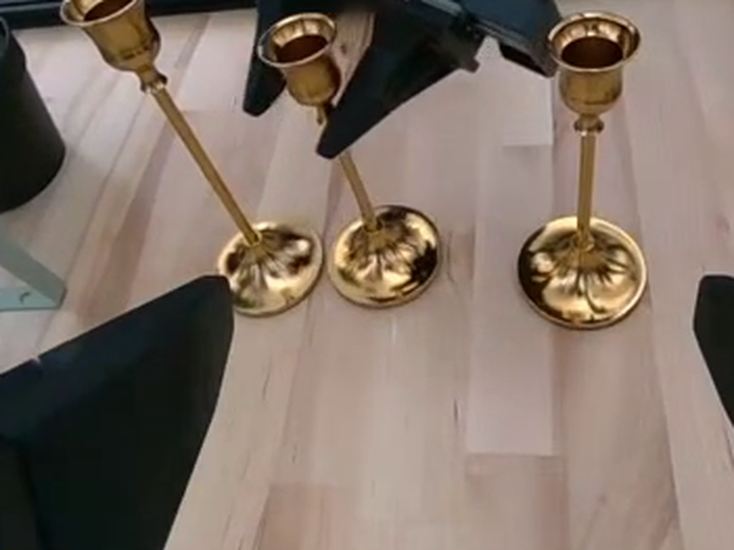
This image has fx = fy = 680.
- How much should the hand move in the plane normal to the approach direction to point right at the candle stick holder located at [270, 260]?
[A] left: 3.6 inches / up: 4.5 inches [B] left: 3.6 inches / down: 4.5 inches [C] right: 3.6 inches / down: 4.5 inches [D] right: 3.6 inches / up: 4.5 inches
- [B]
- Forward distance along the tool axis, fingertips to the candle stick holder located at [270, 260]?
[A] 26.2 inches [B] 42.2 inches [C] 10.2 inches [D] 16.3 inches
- [C]
